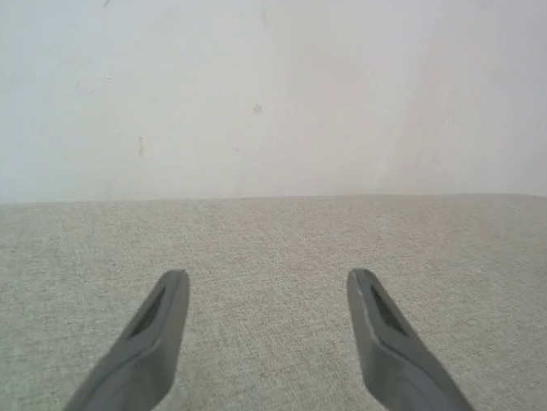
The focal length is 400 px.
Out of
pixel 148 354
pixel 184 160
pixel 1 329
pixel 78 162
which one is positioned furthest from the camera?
pixel 184 160

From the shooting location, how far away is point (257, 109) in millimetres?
457

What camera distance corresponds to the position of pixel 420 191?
626mm

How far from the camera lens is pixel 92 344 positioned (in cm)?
14.7

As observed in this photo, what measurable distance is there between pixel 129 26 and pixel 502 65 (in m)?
0.498

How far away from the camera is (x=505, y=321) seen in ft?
0.686

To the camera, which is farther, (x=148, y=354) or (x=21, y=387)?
(x=21, y=387)

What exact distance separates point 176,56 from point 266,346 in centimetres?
32.4

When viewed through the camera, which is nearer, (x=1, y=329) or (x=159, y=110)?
(x=1, y=329)

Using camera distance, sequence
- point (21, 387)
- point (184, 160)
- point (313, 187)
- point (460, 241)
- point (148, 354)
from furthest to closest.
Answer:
1. point (313, 187)
2. point (184, 160)
3. point (460, 241)
4. point (21, 387)
5. point (148, 354)

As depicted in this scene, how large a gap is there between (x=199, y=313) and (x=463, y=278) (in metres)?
0.169

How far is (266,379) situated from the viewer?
0.144 metres

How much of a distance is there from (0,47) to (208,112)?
7.27 inches

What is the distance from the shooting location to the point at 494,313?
0.215 metres

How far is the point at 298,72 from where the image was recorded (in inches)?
18.02

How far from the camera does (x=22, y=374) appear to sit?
0.129 metres

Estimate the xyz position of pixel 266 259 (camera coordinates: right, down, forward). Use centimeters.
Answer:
(-0.4, 3.1, 22.9)

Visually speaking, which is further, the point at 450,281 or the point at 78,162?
the point at 78,162

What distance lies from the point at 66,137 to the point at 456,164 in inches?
21.23

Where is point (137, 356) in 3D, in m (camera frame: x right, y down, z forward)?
(-0.026, 0.029, 0.075)

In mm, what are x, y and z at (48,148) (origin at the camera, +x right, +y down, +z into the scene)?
(-212, -53, 389)

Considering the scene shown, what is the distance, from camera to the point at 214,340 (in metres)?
0.160

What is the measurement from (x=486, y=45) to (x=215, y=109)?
0.383 metres
